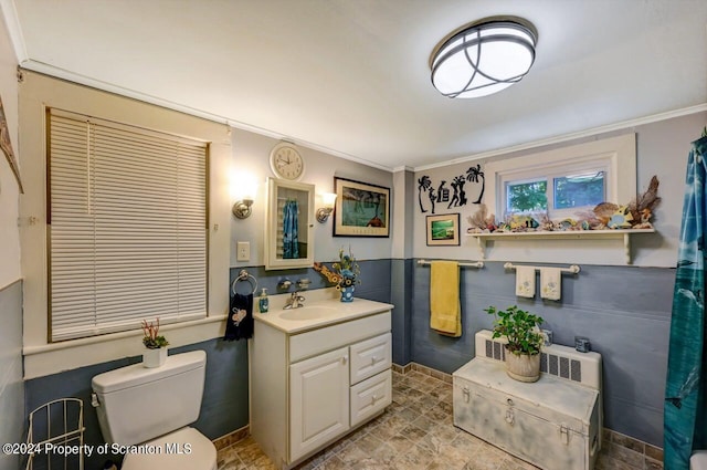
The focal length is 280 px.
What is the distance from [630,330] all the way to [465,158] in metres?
1.79

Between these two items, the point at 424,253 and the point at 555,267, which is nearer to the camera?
the point at 555,267

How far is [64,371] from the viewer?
1401 mm

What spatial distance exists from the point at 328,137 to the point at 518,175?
1686 mm

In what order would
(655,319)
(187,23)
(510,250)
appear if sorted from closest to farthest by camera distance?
(187,23) → (655,319) → (510,250)

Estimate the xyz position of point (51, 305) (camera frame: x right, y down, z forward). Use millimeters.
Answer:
(-1476, 345, 1370)

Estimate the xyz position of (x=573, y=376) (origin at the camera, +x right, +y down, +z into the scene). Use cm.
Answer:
(155, 99, 197)

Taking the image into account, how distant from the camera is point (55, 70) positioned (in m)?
1.35

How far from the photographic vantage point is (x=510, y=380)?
2.01m

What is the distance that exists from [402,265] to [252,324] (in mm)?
1649

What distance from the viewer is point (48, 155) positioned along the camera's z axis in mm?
1367

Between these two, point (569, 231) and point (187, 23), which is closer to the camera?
point (187, 23)

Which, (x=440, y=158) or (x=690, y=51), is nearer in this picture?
(x=690, y=51)

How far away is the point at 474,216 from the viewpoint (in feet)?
8.54

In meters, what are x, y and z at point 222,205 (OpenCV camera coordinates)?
(-0.89, -0.20, 1.91)

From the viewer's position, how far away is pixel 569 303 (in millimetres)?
2141

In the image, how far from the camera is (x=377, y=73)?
1.37 metres

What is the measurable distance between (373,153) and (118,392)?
7.81 feet

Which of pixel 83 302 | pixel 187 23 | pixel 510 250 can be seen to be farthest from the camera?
pixel 510 250

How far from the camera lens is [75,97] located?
1427 millimetres

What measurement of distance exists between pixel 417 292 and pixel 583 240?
5.01 ft

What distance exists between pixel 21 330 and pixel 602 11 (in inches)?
106

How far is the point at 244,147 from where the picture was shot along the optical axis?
2.03 m
